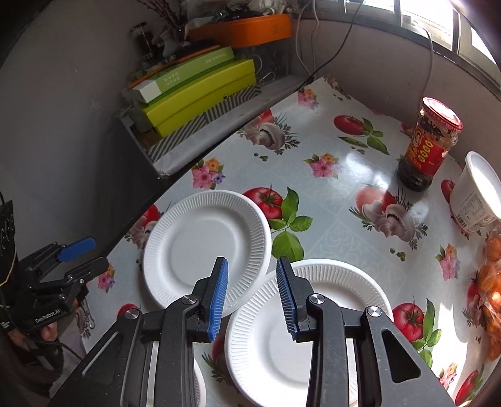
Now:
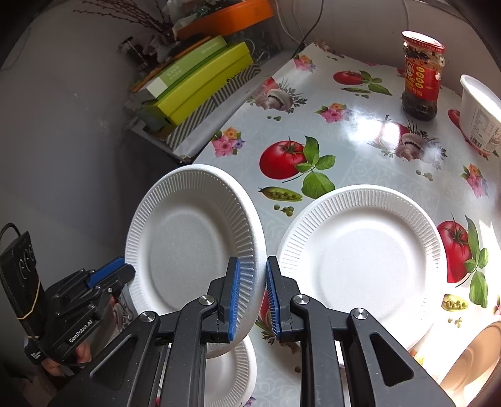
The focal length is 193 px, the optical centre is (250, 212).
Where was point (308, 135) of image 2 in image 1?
[291, 187]
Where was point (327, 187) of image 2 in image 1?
[296, 252]
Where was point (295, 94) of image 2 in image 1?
[289, 133]
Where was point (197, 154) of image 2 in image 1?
[176, 175]
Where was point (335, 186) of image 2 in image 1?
[304, 252]
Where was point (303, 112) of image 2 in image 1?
[292, 157]
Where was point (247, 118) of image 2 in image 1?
[234, 150]
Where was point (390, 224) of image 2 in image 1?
[348, 302]
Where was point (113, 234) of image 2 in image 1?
[84, 220]
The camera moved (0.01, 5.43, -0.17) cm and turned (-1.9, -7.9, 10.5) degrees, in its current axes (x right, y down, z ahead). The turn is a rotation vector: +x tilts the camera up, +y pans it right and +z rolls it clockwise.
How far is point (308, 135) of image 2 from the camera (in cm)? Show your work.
Match in image 1: (291, 187)
Lens distortion: too large to triangulate
Depth ≈ 25.2 cm
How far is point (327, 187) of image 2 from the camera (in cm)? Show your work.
Match in image 1: (296, 252)
Lens distortion: too large to triangulate
Depth ≈ 20.8 cm
